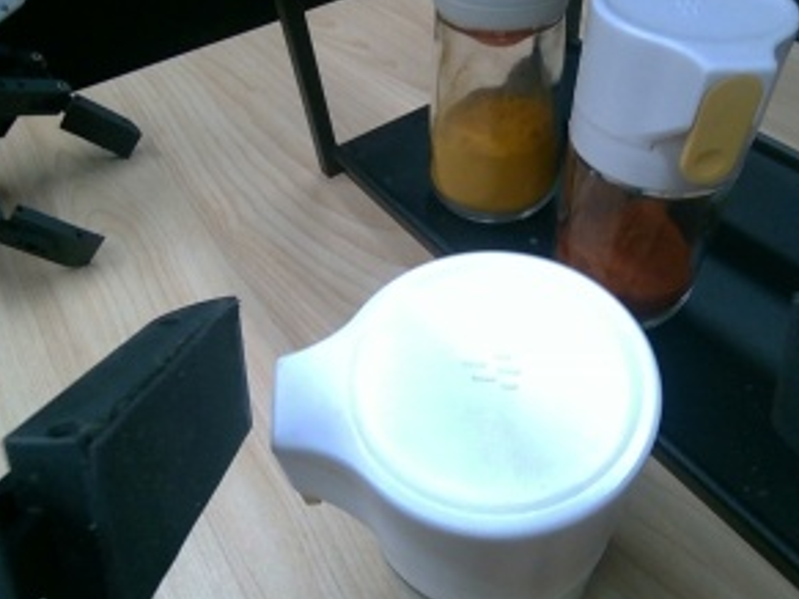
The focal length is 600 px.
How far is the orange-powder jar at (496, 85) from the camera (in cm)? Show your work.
Real span ≈ 5.3 cm
Endpoints: (435, 85), (558, 85)
Span in pixels = 558 - 435 = 123 px
Depth = focal length · real span / span in pixels = 600 · 5.3 / 123 = 25.9 cm
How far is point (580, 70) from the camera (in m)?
0.190
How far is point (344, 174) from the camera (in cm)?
35.5
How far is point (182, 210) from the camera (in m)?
0.340
